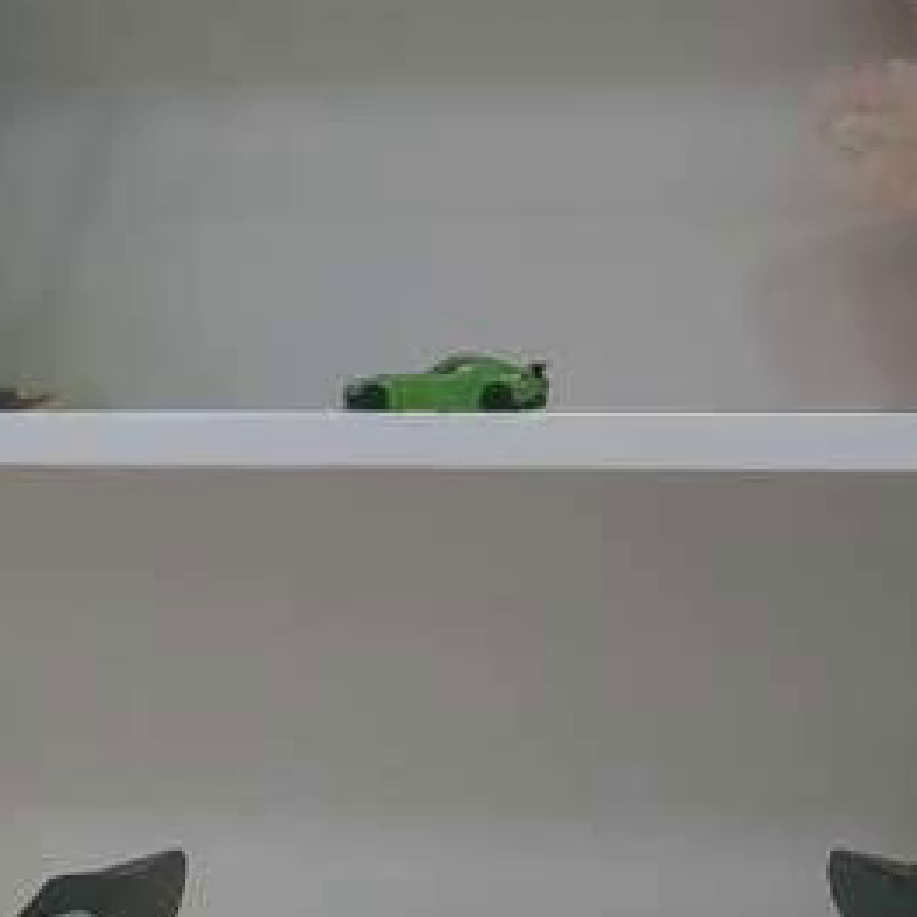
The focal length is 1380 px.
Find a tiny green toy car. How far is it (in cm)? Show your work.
Position in the image: (442, 386)
Opposite edges: (351, 383), (547, 383)
Apparent size = 547 − 351 = 196 px
True size ≈ 7.8 cm
Depth = focal length × true size ÷ apparent size = 1380 × 7.8 ÷ 196 = 54.9 cm
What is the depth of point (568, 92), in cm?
66.7
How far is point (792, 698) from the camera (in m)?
0.682
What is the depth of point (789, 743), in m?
0.683
